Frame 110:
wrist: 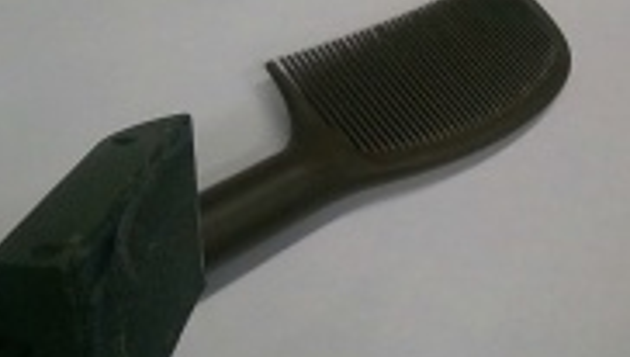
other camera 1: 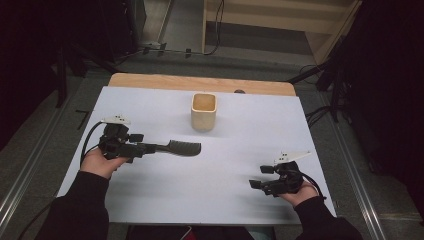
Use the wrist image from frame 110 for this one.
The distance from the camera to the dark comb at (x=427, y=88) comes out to 0.227 meters.
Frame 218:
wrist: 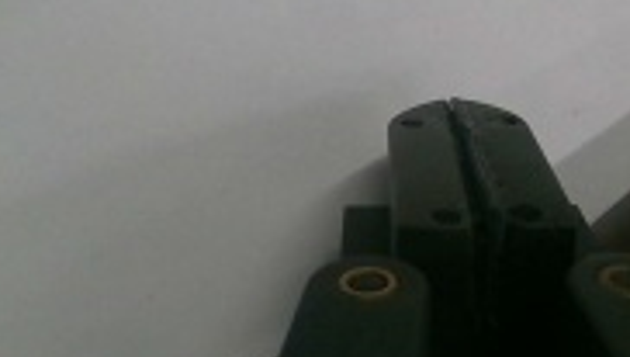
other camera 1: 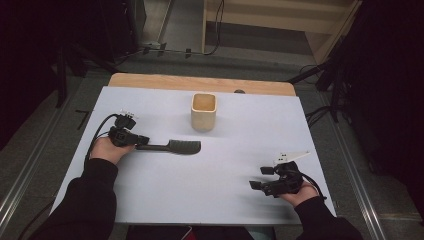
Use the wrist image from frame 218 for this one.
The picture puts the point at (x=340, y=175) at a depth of 0.110 meters.
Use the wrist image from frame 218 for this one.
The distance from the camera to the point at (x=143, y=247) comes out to 0.102 meters.
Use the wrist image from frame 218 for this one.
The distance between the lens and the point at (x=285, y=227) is 0.107 meters.
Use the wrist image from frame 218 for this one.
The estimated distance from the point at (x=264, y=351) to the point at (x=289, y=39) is 0.045 meters.
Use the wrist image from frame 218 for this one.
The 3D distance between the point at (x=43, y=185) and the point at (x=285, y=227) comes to 0.032 meters.
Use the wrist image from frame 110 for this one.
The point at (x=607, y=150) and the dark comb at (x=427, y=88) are 0.067 meters apart.
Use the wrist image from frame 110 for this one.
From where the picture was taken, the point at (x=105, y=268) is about 0.073 meters away.
